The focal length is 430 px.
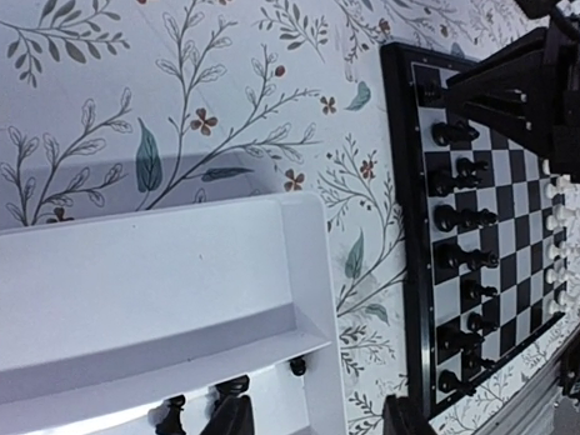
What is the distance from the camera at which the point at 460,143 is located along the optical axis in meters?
0.305

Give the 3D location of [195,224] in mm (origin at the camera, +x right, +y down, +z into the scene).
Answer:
(-47, 4, 209)

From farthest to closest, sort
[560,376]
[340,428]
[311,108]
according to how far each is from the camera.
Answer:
[560,376] > [311,108] > [340,428]

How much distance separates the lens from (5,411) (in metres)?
0.148

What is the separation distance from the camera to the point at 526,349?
0.409 m

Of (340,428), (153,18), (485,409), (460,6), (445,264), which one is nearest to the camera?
(153,18)

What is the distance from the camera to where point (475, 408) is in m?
0.352

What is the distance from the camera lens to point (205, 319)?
21.1cm

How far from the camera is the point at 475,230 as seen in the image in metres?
0.316

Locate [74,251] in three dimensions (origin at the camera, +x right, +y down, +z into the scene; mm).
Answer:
(-98, 16, 176)

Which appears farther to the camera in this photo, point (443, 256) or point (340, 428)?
point (443, 256)

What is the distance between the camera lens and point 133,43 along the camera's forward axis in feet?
0.623

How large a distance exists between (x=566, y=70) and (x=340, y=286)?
0.186 metres

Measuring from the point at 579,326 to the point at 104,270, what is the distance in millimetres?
619

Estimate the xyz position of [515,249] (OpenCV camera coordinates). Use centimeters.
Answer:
(20.7, 3.1, 35.4)

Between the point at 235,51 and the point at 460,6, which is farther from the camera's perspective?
the point at 460,6

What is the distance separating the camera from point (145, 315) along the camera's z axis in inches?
7.64

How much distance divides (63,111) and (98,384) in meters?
0.128

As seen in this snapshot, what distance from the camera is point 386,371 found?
0.285 metres

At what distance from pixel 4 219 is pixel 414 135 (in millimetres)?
246

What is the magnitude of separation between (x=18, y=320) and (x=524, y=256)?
40.0 cm

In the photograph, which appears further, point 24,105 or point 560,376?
point 560,376

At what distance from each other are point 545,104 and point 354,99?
4.75 inches
